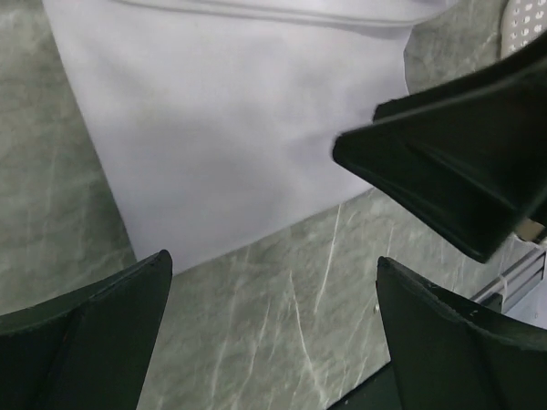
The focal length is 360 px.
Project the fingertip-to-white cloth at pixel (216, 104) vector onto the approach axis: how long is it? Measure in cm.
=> 9.9
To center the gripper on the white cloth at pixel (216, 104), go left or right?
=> left
